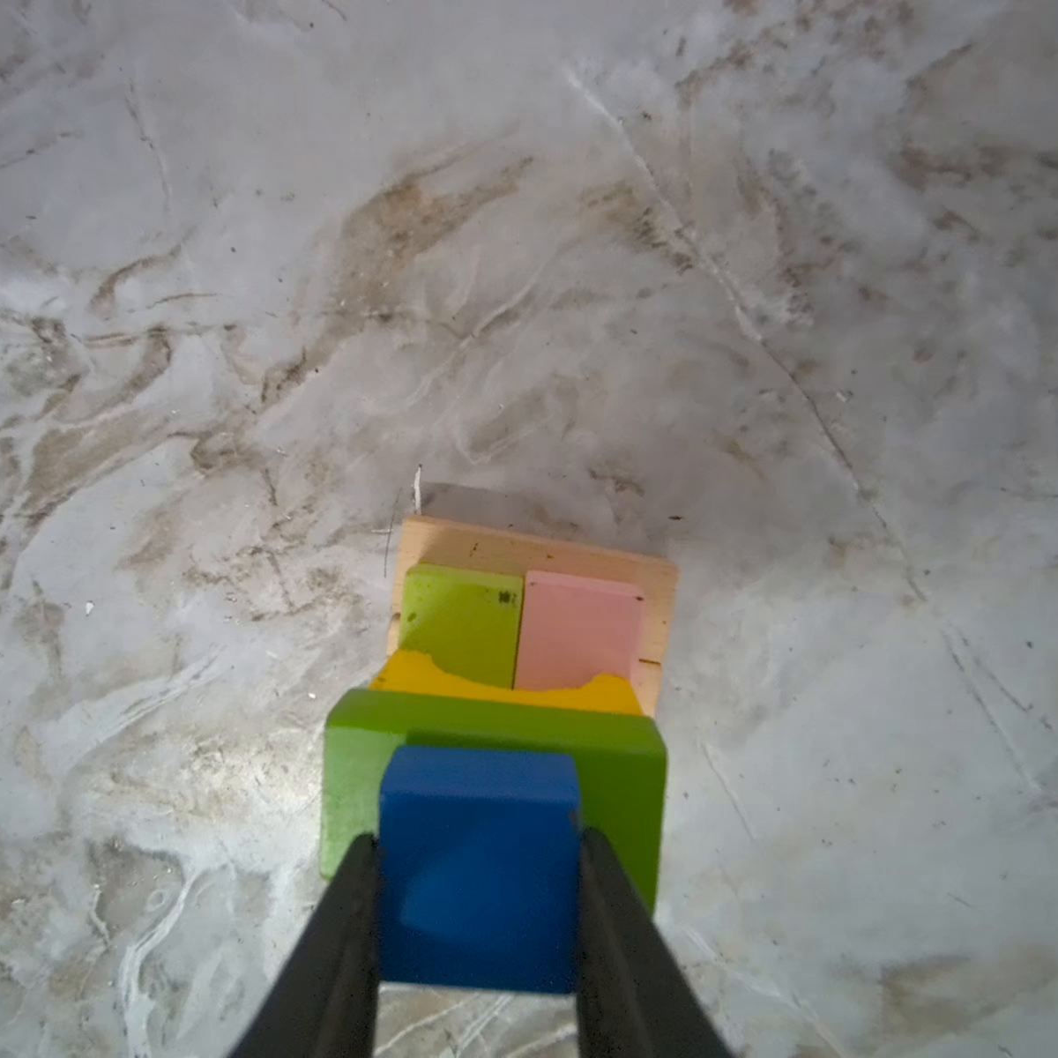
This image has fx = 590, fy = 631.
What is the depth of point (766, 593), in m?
0.167
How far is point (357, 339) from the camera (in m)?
0.172
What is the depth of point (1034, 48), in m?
0.149
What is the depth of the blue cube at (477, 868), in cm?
8.4
